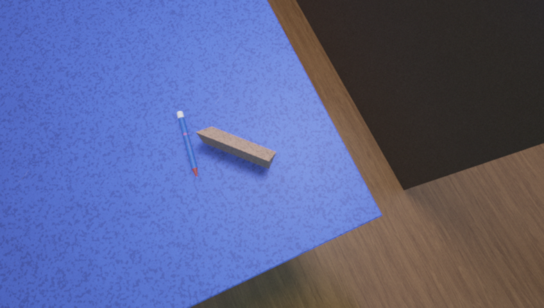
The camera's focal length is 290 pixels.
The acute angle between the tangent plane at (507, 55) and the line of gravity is 0°.
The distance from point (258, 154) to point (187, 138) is 132 millimeters.
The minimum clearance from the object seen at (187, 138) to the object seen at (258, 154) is 19 millimeters.
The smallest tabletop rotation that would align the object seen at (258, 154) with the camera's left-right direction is 22°.
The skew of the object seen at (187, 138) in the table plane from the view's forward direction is 18°.
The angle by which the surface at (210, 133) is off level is 59°.
